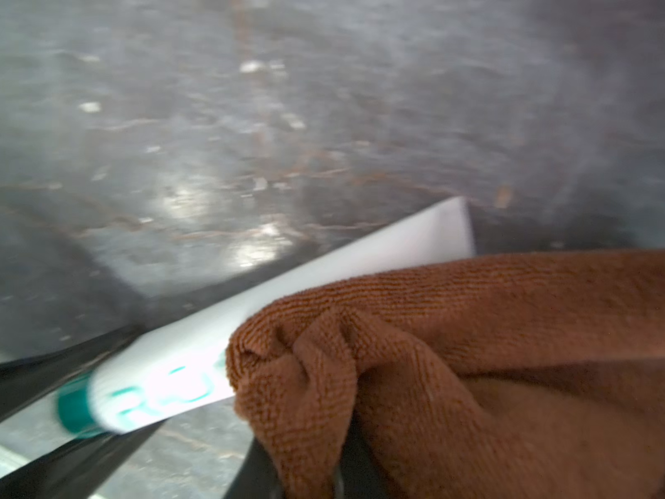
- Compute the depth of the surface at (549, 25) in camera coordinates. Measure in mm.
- 74 millimeters.
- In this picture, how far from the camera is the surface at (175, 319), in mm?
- 112 millimeters.
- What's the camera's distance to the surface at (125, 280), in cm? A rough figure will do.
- 11 centimeters.
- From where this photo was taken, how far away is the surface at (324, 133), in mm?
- 84 millimeters.
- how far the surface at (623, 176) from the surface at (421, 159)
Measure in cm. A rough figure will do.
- 6 centimeters.
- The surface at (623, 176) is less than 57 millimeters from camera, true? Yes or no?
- No.
